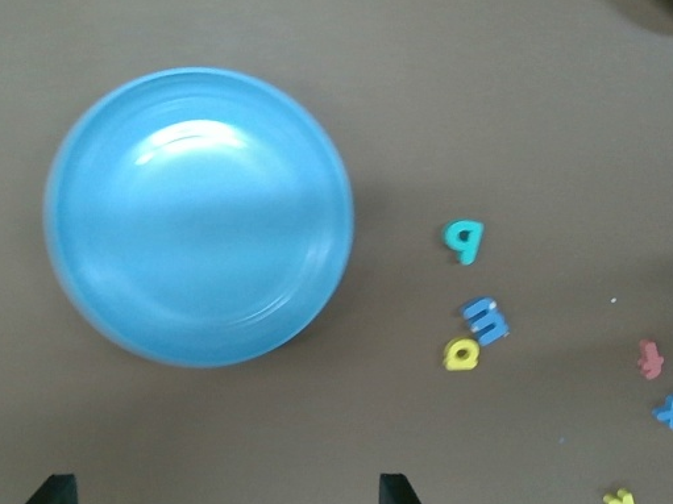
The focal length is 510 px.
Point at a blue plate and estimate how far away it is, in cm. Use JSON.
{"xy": [198, 201], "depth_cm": 34.7}
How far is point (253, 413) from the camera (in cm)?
40.6
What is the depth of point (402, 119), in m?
0.347
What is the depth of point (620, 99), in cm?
35.3
